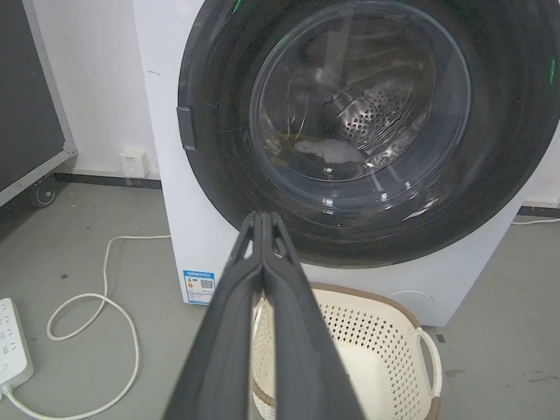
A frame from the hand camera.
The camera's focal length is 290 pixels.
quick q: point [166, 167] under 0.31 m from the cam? No.
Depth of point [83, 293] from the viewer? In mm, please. 712 mm.
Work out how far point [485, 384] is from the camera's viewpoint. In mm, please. 592 mm.
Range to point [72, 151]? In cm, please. 105.4 cm.
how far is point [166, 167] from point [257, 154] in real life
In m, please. 0.153 m.
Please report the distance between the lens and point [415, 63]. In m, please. 0.381 m.
